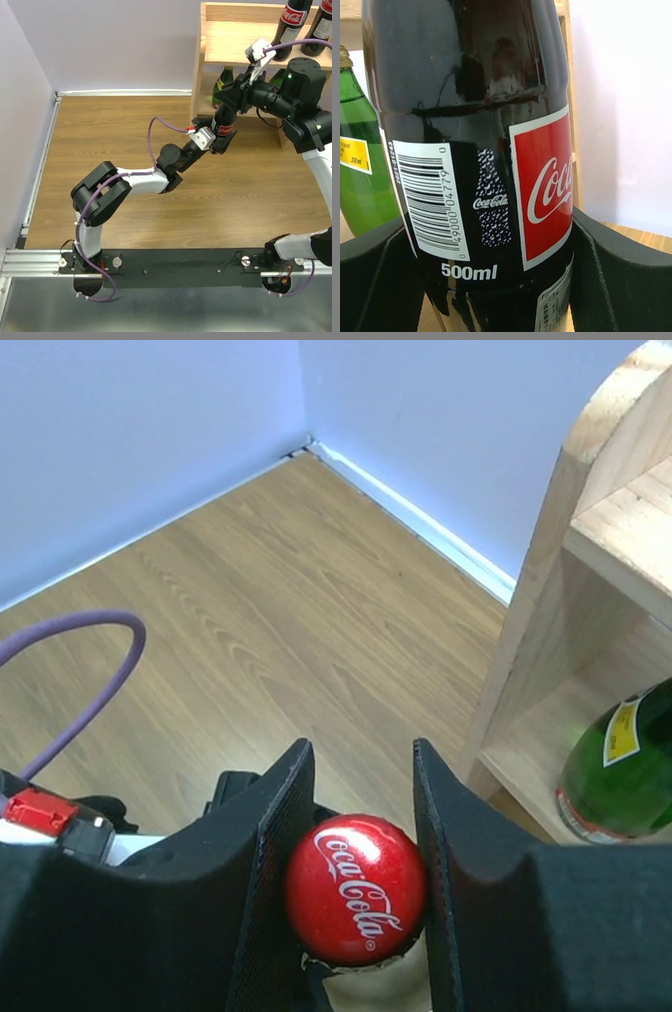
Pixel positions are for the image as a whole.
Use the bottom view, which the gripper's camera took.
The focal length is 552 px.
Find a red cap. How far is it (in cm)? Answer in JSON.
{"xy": [354, 889], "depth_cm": 10.0}
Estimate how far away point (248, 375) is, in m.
0.808
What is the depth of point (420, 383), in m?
0.692
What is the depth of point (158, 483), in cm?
82.0
